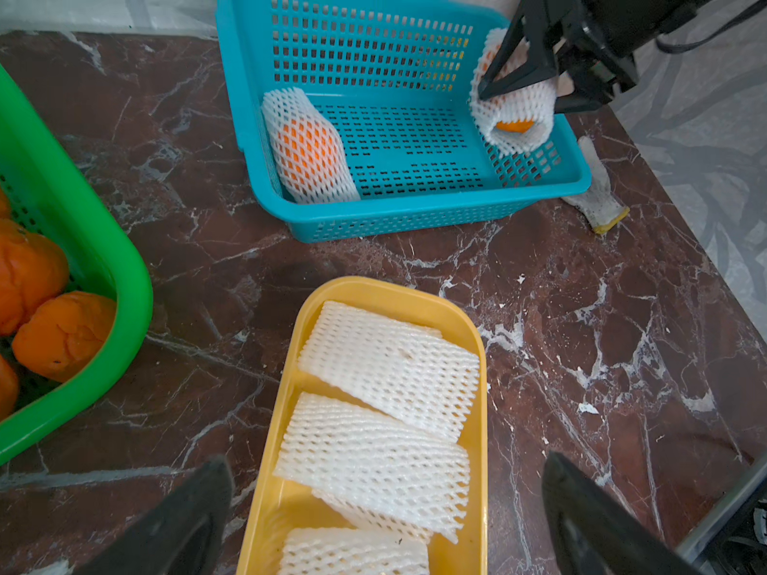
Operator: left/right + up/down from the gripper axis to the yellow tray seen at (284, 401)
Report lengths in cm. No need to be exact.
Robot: It's 7 cm left and 8 cm down in the gripper's frame.
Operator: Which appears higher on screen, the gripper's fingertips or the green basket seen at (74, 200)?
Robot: The green basket seen at (74, 200) is higher in the photo.
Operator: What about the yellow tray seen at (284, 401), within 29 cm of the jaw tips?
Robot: yes
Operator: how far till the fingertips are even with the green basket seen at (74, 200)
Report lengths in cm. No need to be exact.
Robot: Close to 14 cm.
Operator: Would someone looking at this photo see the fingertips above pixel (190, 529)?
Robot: Yes.
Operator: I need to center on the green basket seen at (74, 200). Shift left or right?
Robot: I'd say left.
